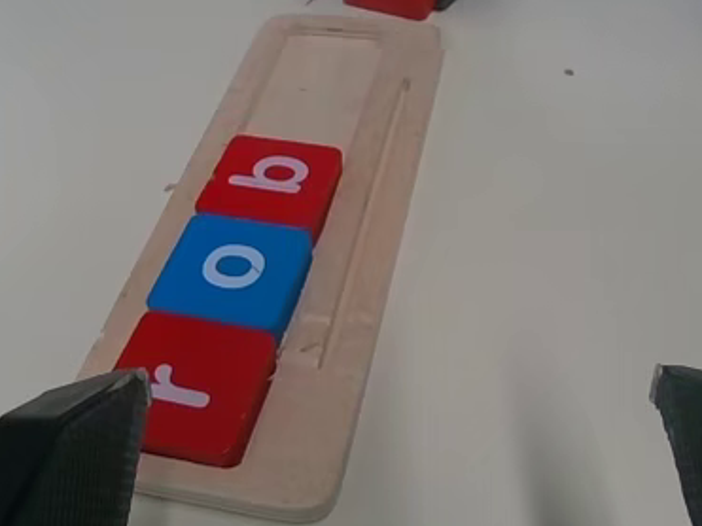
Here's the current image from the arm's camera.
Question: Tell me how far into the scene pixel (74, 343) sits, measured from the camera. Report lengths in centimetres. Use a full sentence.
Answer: The z-distance from the camera to pixel (74, 343) is 16.9 centimetres.

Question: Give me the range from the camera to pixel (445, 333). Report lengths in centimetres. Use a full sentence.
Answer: In camera coordinates, pixel (445, 333) has a depth of 17.0 centimetres.

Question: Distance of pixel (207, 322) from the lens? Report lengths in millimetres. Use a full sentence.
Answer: Measured from the camera, pixel (207, 322) is 159 millimetres away.

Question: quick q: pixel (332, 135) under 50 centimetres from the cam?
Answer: yes

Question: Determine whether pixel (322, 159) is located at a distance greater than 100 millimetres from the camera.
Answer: yes

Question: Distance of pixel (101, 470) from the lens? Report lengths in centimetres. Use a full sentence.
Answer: The camera sees pixel (101, 470) at a depth of 8.4 centimetres.

